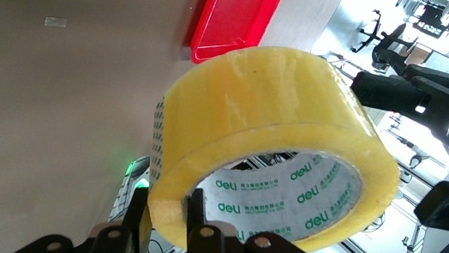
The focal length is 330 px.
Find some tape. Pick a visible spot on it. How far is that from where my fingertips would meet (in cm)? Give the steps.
Where the fingertips would meet: pixel (169, 206), depth ≈ 16.4 cm
Tape: pixel (259, 100), depth ≈ 12.2 cm
Forward = object depth − fingertip depth = 12.2 − 16.4 = -4.2 cm
Right of the fingertips ≈ 3.5 cm
Down from the fingertips ≈ -5.5 cm
Distance = √(forward² + right² + down²) = √((-4.2)² + 3.5² + (-5.5)²) = 7.8 cm
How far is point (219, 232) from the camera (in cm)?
11.7
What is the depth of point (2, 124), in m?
0.505
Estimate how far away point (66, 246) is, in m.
0.109
